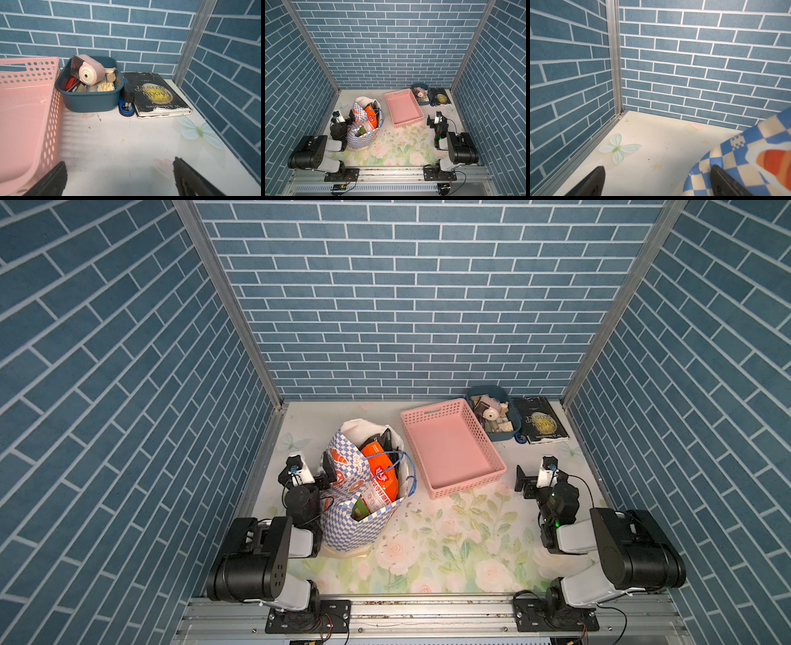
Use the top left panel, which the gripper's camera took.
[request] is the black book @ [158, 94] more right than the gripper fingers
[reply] Yes
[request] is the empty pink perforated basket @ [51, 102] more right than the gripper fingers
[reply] No
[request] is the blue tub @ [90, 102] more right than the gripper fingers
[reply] No
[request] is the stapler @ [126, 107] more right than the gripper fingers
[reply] Yes
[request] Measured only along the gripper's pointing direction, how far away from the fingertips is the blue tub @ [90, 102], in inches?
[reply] About 6.7 in
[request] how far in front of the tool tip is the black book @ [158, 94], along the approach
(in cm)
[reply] About 25.2 cm
